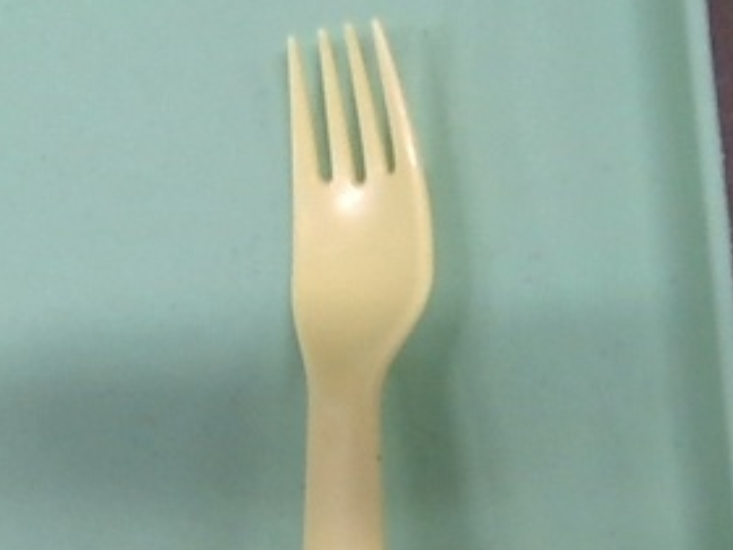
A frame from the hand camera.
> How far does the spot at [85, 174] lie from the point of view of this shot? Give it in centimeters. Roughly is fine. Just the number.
18
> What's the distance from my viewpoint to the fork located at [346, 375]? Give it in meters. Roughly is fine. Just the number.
0.15
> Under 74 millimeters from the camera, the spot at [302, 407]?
Nope.
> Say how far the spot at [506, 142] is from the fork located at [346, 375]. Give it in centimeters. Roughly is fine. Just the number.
5
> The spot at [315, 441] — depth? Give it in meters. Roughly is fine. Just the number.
0.15
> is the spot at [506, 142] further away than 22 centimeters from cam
Nope.
